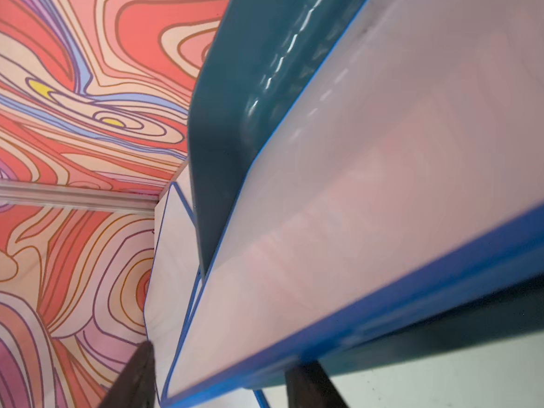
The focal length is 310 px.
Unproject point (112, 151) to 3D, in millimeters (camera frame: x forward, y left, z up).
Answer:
(522, 290, 88)

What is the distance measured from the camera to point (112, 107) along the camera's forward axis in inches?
16.57

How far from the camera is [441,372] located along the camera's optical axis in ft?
0.590

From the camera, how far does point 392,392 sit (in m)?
0.200

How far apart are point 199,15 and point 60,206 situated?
1.708ft

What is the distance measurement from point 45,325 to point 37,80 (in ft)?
1.415

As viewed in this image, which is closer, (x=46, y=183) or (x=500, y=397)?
(x=500, y=397)

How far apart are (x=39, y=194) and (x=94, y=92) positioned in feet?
1.076

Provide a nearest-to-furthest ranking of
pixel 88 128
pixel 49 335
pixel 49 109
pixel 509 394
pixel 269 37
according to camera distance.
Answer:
1. pixel 509 394
2. pixel 269 37
3. pixel 49 109
4. pixel 88 128
5. pixel 49 335

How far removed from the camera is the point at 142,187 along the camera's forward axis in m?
0.661

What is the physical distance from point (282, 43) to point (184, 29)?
130 millimetres

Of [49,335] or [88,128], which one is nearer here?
[88,128]

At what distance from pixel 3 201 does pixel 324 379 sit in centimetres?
73.6

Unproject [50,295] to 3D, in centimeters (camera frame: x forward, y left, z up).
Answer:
(56.6, 43.4, -16.7)

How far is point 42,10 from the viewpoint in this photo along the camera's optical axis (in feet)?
0.909

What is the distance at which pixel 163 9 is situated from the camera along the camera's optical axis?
30.2 cm

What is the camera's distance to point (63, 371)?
546 millimetres

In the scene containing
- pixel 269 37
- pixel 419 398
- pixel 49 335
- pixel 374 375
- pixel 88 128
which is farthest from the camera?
pixel 49 335

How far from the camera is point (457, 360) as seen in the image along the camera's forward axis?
0.174 metres

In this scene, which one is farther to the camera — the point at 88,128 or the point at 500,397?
the point at 88,128

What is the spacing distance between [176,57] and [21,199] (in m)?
0.473

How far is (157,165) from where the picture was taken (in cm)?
58.5

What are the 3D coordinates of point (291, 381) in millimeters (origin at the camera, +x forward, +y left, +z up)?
(91, -4, -45)
